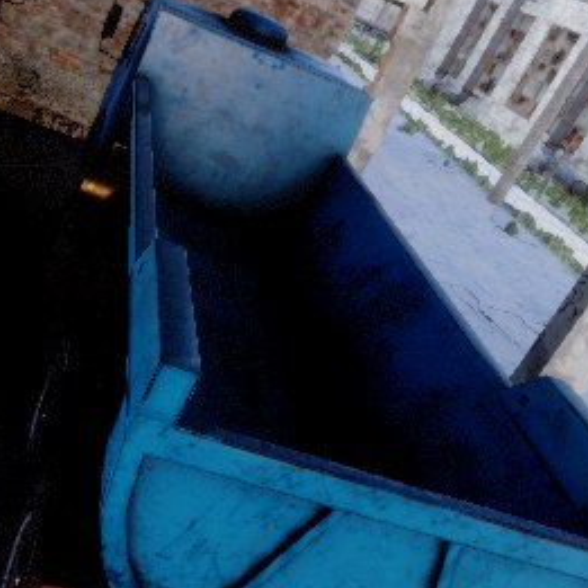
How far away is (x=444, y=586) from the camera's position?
4.09m

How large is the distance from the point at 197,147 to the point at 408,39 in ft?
20.8

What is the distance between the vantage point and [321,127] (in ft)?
28.6

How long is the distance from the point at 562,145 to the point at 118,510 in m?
36.9

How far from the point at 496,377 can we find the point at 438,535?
1.80 meters

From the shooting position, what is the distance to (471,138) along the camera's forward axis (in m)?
35.8

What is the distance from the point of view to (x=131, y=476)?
3342mm

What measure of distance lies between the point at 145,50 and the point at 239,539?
5.82 metres

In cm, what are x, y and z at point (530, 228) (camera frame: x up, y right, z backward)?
(235, 749, -2475)

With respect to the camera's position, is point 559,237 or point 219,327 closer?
point 219,327

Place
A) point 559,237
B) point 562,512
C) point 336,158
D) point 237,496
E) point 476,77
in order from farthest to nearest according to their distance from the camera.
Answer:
point 476,77
point 559,237
point 336,158
point 562,512
point 237,496

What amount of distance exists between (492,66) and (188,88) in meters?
47.7

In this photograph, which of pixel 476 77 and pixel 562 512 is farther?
pixel 476 77

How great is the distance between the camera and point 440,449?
5565 mm

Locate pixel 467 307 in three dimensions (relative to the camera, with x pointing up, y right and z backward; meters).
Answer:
(-0.11, 3.43, -15.73)

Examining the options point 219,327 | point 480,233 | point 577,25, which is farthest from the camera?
point 577,25

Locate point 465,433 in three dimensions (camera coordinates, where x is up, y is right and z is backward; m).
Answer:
(-0.90, 1.13, -5.50)

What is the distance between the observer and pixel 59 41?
12347 millimetres

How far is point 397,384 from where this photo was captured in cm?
620

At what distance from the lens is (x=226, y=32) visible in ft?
26.9

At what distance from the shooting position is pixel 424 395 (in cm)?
594

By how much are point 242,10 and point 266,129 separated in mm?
1766

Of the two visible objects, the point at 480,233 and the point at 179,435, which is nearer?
the point at 179,435
